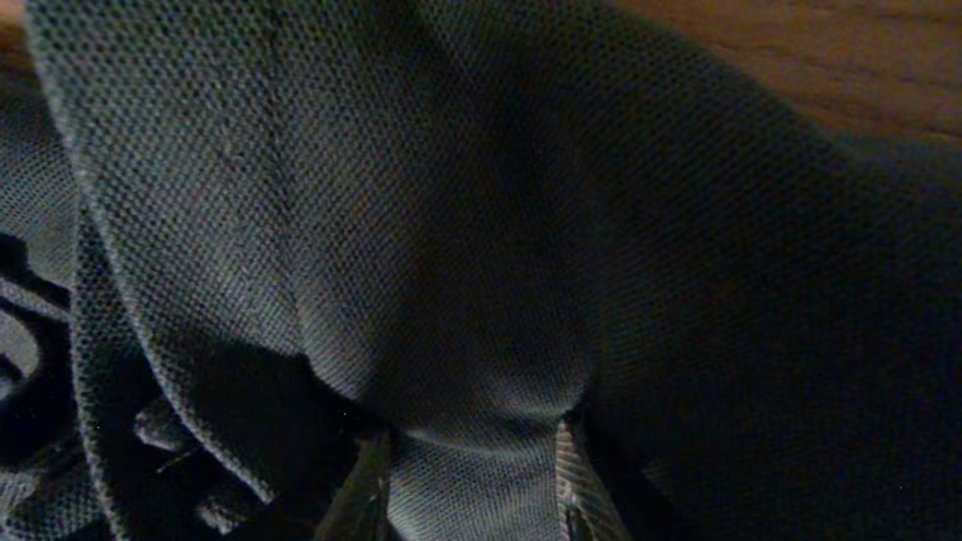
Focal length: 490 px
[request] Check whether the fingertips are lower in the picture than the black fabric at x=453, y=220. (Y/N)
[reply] Y.
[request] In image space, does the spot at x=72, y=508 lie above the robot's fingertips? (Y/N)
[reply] N.
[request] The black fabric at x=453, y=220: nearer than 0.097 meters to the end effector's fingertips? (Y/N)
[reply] Y.
